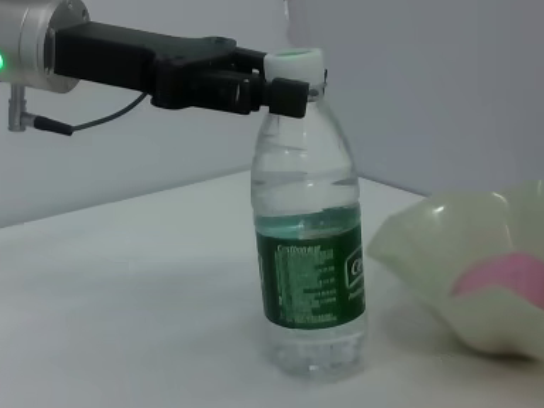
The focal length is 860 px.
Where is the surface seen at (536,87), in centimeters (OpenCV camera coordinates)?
(19.7, -8.8, 66.3)

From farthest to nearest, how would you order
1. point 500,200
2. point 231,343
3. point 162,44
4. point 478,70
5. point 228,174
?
1. point 228,174
2. point 478,70
3. point 500,200
4. point 231,343
5. point 162,44

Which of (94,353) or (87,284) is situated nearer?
(94,353)

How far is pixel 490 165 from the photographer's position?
728 millimetres

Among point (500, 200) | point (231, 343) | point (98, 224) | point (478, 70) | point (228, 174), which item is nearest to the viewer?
point (231, 343)

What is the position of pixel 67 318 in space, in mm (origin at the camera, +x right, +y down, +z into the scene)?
(-146, 81, 604)

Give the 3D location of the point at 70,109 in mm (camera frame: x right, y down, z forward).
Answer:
(-210, -98, 883)

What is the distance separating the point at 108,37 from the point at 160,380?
0.201 m

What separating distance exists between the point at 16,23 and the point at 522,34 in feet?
1.243

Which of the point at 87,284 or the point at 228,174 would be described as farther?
the point at 228,174

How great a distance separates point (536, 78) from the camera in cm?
66.3

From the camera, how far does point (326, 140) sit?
46.5cm

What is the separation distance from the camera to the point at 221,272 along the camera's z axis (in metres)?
0.664

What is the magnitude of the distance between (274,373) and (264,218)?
93mm

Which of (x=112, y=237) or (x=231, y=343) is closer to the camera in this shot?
(x=231, y=343)

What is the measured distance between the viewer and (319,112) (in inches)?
18.32

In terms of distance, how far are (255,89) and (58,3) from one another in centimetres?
13.2

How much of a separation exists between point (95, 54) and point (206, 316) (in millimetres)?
202

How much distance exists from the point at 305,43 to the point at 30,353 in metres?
0.517

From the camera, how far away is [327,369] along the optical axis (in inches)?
19.13

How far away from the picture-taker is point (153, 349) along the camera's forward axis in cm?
54.3

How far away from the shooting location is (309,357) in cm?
48.5

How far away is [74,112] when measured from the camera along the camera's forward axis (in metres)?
0.885
